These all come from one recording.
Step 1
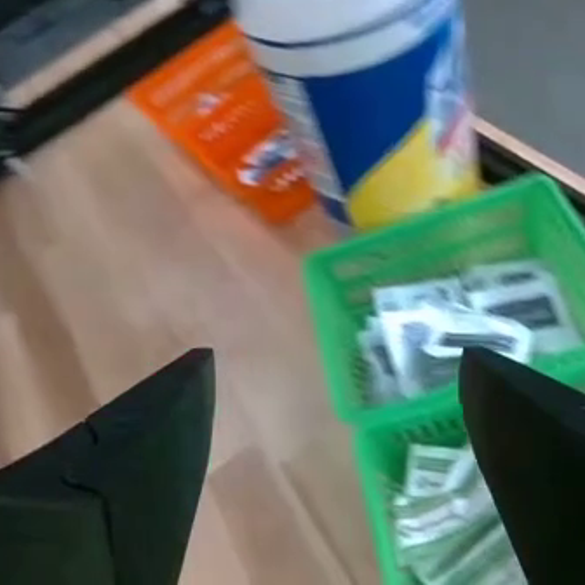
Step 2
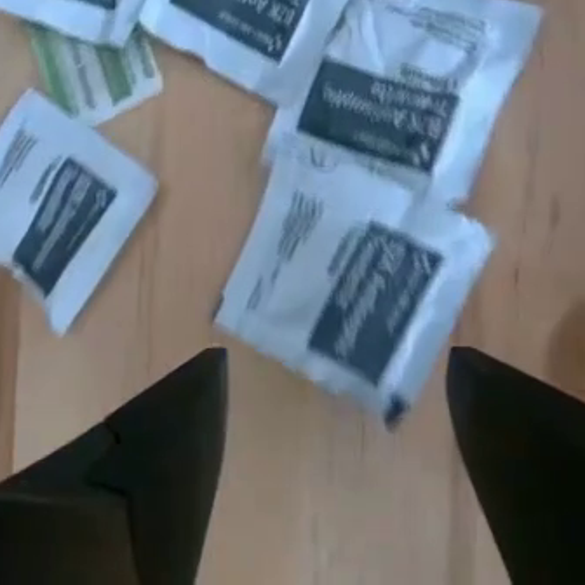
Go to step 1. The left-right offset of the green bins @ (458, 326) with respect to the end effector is 8.0 cm right.
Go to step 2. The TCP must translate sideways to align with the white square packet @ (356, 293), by 0.5 cm right.
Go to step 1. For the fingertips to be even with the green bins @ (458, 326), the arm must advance 18.2 cm.
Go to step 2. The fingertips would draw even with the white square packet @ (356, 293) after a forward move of 3.3 cm.
